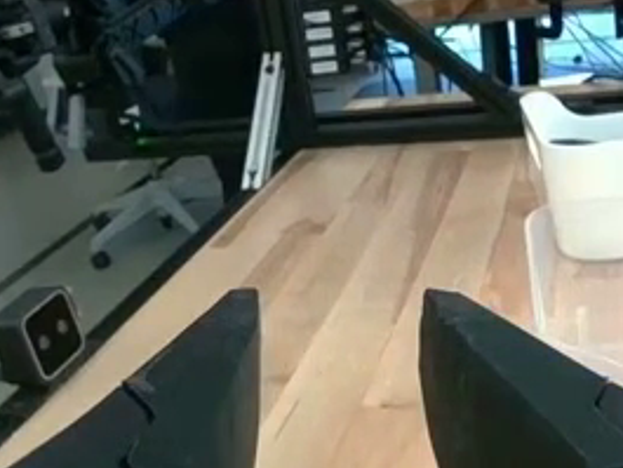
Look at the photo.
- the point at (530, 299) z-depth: 46 centimetres
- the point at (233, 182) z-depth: 81 centimetres
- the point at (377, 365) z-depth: 43 centimetres
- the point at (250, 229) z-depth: 64 centimetres
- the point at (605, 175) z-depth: 46 centimetres
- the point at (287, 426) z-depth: 39 centimetres
